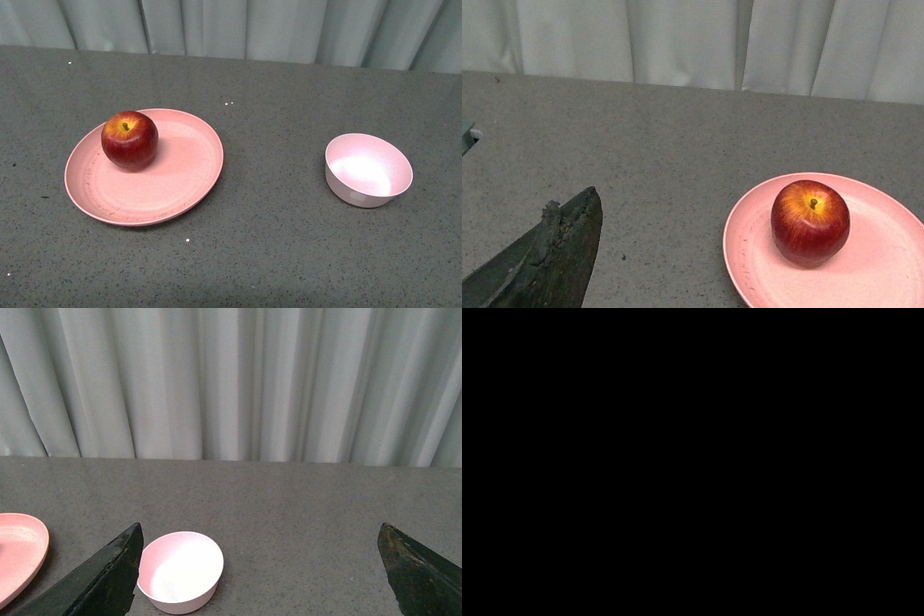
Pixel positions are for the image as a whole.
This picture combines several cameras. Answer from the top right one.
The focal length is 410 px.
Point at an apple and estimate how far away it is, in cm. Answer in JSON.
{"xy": [809, 221], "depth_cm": 38.8}
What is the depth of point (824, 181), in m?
0.508
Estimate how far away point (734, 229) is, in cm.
43.9
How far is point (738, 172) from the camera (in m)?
0.550
